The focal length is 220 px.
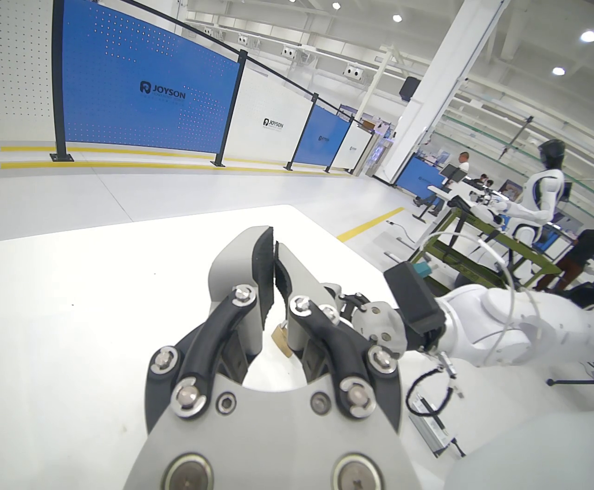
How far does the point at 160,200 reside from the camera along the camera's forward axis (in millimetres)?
1617

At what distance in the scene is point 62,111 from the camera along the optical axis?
4.509 ft

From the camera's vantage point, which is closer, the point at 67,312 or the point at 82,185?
the point at 67,312

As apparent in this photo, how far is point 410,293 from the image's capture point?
0.223 m

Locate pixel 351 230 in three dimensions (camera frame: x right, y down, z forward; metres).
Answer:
(0.821, -0.202, 2.613)

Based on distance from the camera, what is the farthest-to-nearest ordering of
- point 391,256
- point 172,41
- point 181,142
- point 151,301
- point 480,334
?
point 391,256
point 181,142
point 172,41
point 151,301
point 480,334

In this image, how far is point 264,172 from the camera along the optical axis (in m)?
2.935

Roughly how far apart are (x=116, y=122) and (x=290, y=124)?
7.166ft

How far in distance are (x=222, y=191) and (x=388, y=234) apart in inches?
88.24

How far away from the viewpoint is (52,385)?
21.4cm

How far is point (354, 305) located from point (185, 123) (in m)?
2.380

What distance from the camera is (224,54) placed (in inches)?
80.79

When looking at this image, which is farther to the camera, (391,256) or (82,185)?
(391,256)

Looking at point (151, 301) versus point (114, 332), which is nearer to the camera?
point (114, 332)

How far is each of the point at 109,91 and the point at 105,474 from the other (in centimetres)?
217.8

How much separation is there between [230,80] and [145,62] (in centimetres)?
80.6

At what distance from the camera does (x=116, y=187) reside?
4.961 feet

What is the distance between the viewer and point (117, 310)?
30.6cm

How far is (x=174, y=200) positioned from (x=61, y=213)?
67.7cm

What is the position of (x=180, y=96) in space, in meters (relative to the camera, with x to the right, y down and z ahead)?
(-0.889, -1.328, 1.879)

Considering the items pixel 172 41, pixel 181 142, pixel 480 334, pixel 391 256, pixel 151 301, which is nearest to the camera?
pixel 480 334

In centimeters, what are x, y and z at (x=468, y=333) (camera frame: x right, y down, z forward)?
(24.3, 11.2, 27.7)

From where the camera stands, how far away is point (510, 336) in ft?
0.838
